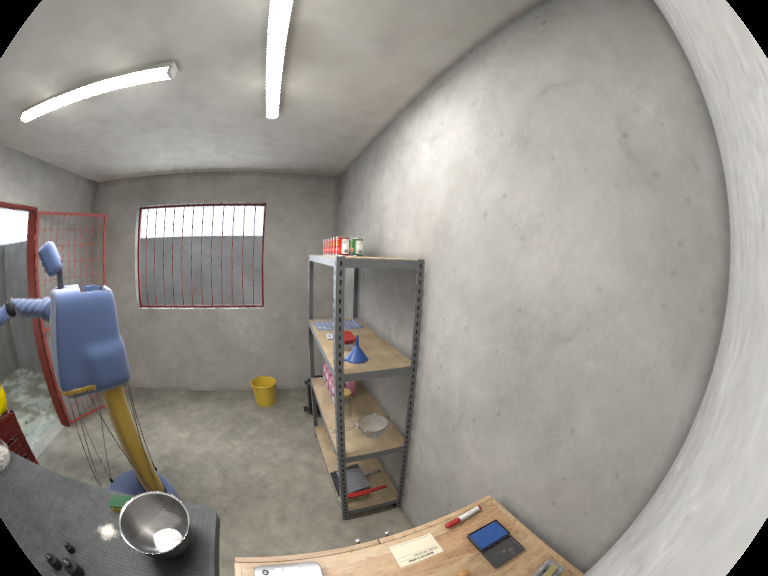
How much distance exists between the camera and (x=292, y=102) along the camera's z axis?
1239 mm

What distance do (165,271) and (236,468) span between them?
3818mm

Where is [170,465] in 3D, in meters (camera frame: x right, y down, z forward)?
(-1.674, 1.391, 1.307)

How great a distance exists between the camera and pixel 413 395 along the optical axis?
1272 millimetres

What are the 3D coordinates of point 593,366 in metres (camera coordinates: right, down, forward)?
(0.484, 0.181, 0.472)

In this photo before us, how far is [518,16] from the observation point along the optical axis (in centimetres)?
50.1

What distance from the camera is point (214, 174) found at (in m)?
2.338

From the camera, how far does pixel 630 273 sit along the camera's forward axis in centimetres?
39.5

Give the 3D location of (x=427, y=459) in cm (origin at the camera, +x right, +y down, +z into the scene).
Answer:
(21.5, 84.9, 113.7)

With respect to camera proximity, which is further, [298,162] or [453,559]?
[298,162]

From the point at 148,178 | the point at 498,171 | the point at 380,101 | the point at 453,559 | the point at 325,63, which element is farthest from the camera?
the point at 148,178

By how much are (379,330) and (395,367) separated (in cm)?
52.2

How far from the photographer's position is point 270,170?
2.518 meters

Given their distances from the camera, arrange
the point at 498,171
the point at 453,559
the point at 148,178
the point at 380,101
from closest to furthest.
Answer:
the point at 453,559, the point at 498,171, the point at 380,101, the point at 148,178

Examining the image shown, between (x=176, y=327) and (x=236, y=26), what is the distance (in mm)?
2904

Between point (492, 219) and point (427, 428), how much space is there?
968 millimetres

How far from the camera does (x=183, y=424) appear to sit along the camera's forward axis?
1.854m

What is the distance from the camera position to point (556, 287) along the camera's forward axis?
58.6 centimetres

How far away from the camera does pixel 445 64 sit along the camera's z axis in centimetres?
88.8

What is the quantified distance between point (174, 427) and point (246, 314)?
146.2cm

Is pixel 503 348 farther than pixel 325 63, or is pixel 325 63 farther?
pixel 325 63

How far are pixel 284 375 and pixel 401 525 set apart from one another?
218.1 cm

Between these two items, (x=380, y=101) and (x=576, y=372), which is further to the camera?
(x=380, y=101)
